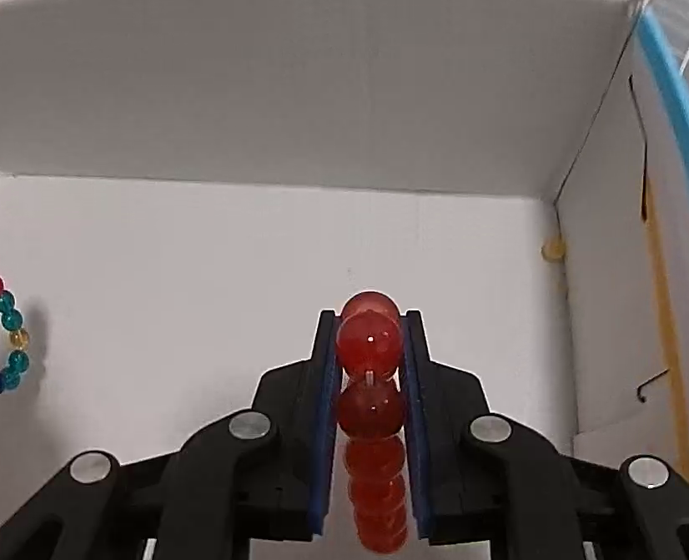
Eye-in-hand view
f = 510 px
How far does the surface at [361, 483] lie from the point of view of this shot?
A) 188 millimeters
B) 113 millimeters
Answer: B
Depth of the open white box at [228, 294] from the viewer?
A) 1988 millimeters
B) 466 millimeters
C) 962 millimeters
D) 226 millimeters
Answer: D
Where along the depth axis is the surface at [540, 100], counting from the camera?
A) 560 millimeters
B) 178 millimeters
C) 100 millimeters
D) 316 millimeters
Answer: B
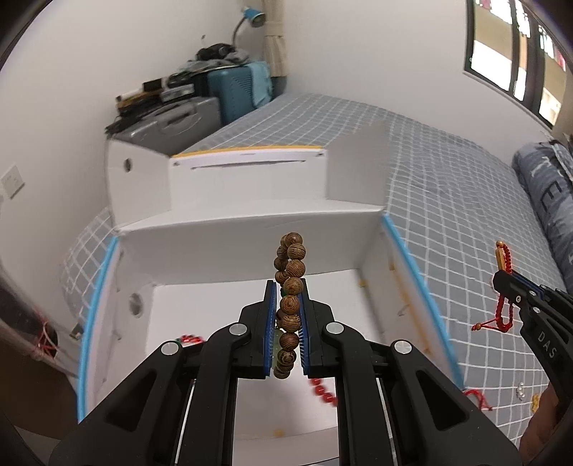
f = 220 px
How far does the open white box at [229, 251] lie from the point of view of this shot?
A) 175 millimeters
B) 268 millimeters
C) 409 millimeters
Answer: B
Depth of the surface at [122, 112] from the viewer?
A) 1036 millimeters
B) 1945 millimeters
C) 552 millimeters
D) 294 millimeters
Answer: C
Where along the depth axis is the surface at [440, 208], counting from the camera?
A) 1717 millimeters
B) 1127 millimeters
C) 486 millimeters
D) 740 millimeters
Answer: C
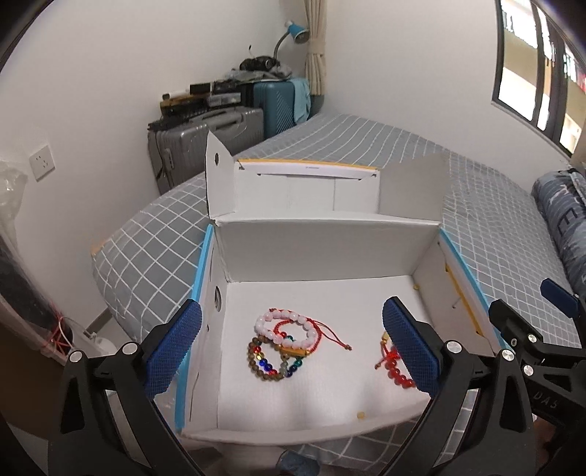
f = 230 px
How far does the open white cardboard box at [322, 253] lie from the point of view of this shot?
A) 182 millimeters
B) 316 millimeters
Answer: B
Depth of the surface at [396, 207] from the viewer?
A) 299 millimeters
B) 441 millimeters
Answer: B
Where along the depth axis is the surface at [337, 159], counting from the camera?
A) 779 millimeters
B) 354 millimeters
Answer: A
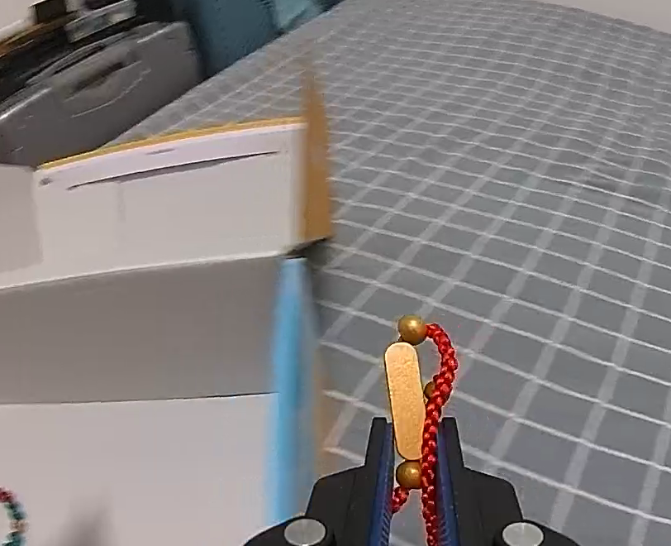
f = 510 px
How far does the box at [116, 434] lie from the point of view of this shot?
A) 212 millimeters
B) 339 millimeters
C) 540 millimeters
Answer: B
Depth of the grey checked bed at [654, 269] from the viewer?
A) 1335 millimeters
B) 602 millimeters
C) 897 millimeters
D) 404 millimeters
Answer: D
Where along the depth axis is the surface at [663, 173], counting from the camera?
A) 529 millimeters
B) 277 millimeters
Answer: A
